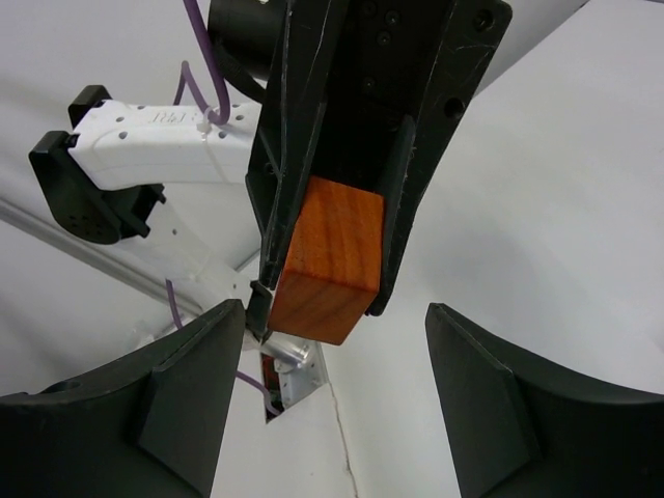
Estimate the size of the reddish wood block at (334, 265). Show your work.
Real span: about 5.6 cm
Edges: (313, 339), (356, 189)
Apparent span = sqrt((356 - 313)^2 + (339 - 189)^2) = 156 px
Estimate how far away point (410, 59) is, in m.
0.164
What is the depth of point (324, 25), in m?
0.141
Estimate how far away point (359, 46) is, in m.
0.162
